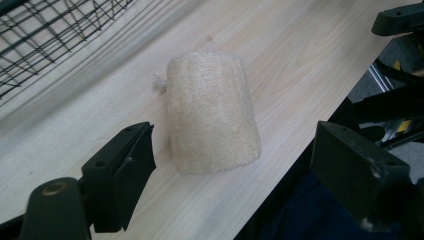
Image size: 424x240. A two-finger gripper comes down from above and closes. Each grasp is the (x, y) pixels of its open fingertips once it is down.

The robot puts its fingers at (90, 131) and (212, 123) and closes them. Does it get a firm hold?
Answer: No

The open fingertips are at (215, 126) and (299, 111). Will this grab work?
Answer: No

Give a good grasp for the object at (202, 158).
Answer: [[151, 119], [253, 105]]

